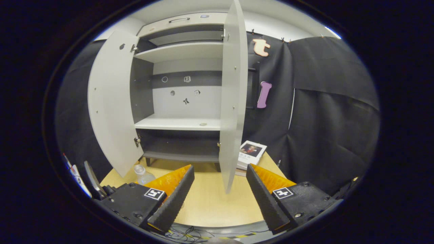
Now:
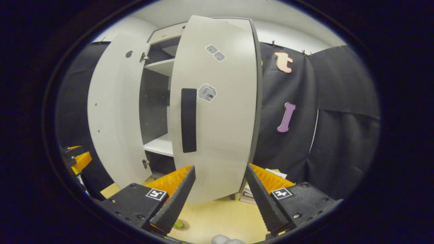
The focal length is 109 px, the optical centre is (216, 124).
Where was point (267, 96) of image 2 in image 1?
hidden
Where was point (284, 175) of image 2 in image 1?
[266, 147]
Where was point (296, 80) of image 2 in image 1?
[272, 63]
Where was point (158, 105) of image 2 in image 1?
[145, 88]
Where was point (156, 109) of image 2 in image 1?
[144, 91]
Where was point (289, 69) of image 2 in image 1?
[266, 54]
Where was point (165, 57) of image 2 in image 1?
[151, 47]
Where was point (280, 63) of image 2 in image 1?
[257, 48]
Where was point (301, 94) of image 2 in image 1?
[277, 74]
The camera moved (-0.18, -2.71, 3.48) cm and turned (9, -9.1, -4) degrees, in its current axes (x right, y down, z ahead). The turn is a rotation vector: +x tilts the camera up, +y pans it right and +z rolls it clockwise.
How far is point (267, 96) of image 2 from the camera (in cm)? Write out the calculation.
Same point in image 1: hidden, so can't triangulate
Depth ≈ 33.3 cm
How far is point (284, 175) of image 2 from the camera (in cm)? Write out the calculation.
Same point in image 1: (266, 147)
Lens distortion: too large to triangulate
Depth ≈ 21.9 cm
